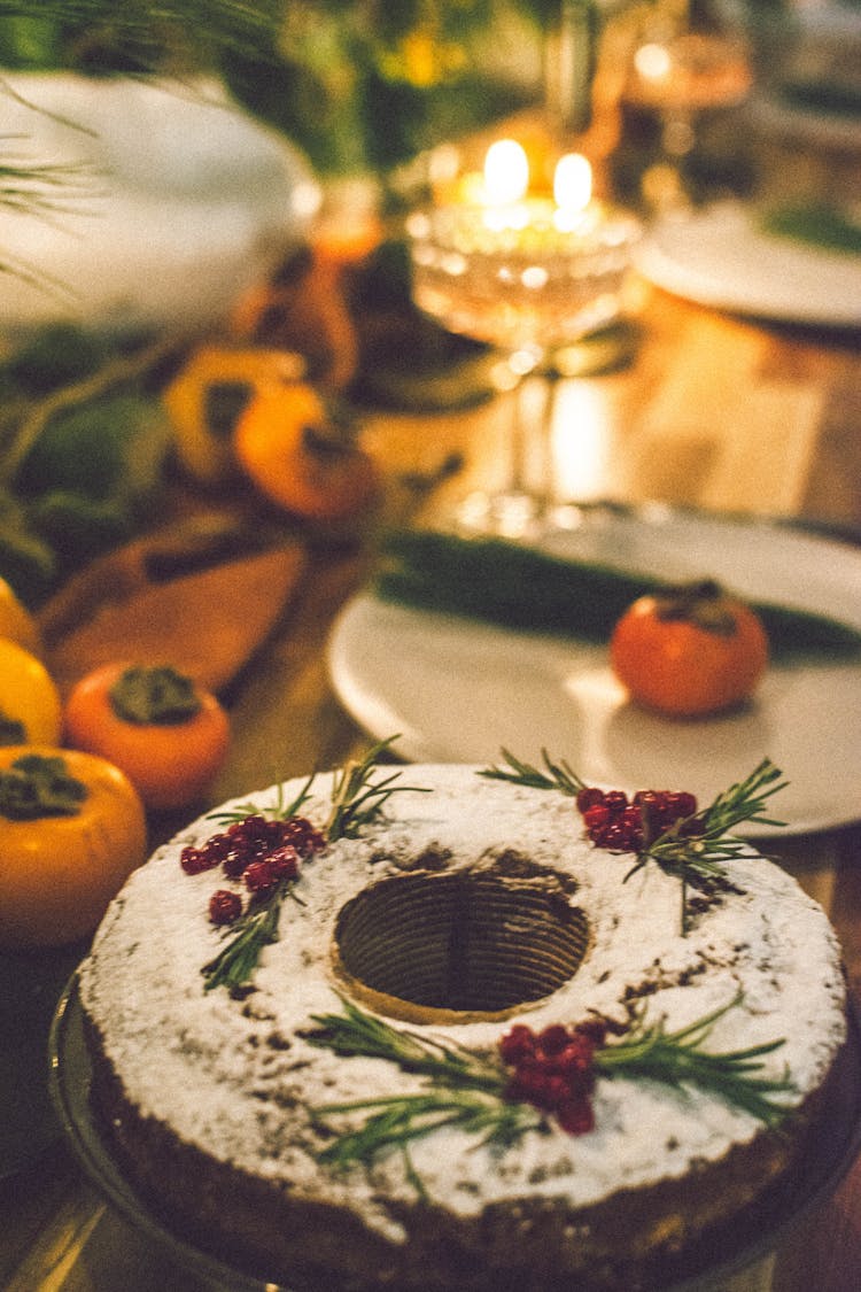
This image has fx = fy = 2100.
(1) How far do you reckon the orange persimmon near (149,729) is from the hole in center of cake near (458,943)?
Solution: Approx. 20.4 cm.
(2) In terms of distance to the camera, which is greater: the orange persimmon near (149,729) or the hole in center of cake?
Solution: The orange persimmon.
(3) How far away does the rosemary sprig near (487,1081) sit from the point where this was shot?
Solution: Approx. 56.7 cm.
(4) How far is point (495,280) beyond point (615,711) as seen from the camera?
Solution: Approx. 20.0 cm.
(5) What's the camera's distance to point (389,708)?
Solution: Approx. 87.1 cm.
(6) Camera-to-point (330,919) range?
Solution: Approx. 62.9 cm.
